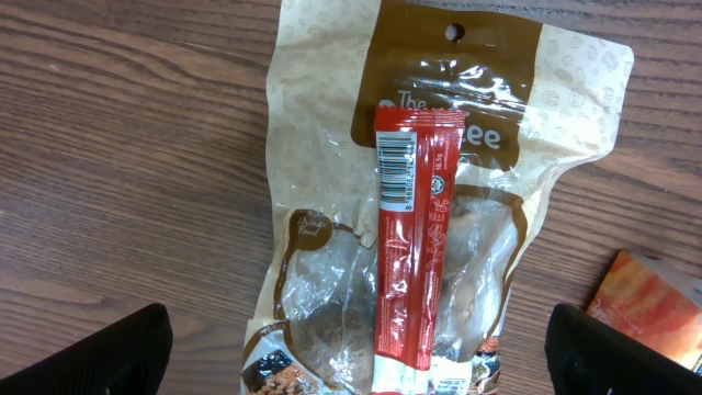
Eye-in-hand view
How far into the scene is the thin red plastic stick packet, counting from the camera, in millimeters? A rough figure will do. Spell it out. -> one hundred thirty-seven millimetres
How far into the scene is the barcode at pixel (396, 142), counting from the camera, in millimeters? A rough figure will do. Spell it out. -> one hundred thirty-eight millimetres
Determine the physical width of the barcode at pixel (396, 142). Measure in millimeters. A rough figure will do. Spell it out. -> fourteen millimetres
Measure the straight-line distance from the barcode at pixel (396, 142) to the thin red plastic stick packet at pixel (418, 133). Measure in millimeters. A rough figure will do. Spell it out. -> nine millimetres
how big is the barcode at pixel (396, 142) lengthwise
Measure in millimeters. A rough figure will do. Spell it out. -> thirty-two millimetres
